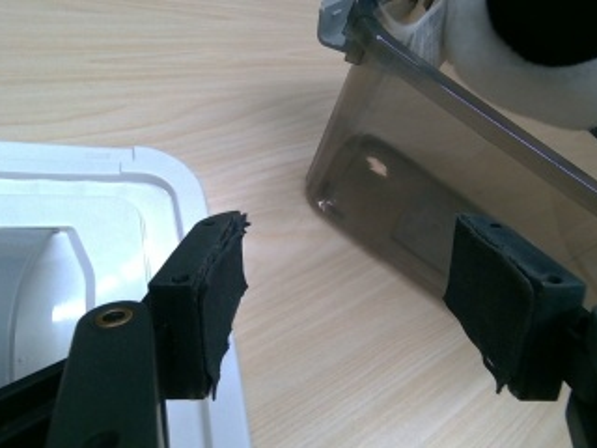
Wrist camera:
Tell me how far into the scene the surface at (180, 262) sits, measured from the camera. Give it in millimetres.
Its depth is about 79 mm.
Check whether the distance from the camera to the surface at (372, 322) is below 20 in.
Yes.
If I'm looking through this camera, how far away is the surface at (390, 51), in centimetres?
Close to 18.2 cm.
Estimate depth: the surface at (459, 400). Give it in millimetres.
Its depth is about 232 mm.
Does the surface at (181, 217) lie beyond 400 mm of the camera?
No.
